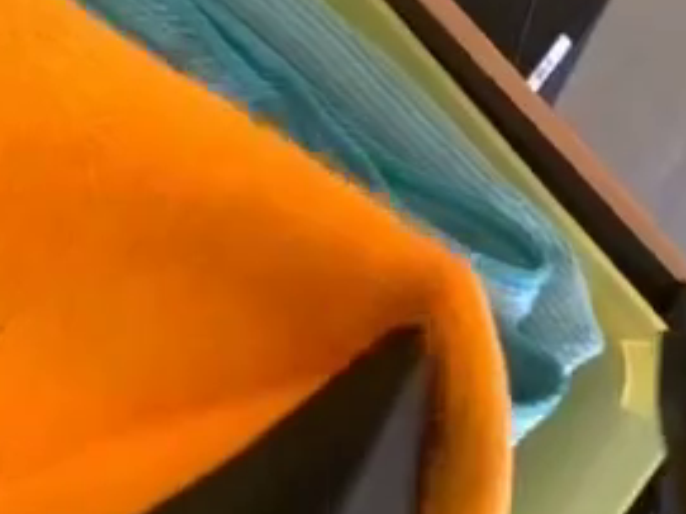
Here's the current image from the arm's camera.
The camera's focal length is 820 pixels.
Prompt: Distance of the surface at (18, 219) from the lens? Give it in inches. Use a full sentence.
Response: The surface at (18, 219) sits 4.2 inches from the camera.

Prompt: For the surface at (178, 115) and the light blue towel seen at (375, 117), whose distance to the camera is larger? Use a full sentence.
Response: Measured from the camera, the farther of the surface at (178, 115) and the light blue towel seen at (375, 117) is the light blue towel seen at (375, 117).

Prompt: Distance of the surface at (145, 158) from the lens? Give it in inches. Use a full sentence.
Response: The estimated depth of the surface at (145, 158) from the camera is 4.1 inches.

